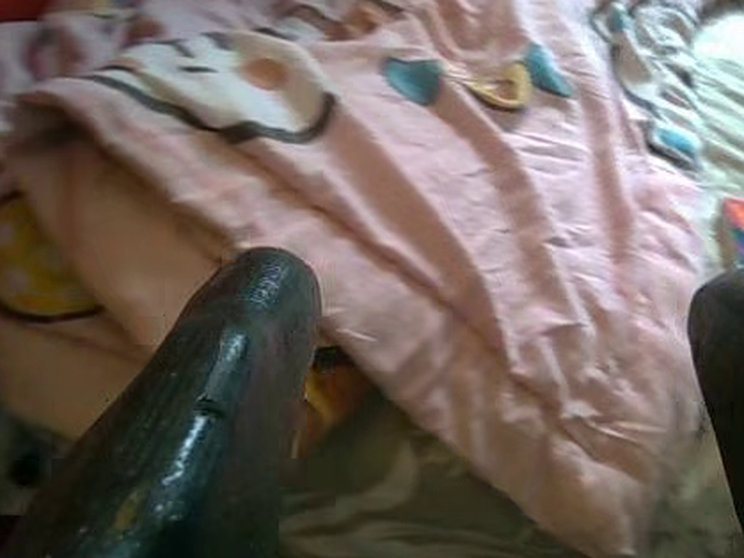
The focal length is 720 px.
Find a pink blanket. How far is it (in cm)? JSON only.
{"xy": [432, 98], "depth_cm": 47.3}
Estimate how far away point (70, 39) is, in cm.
44.8
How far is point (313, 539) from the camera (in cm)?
42.2
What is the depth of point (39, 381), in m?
0.33
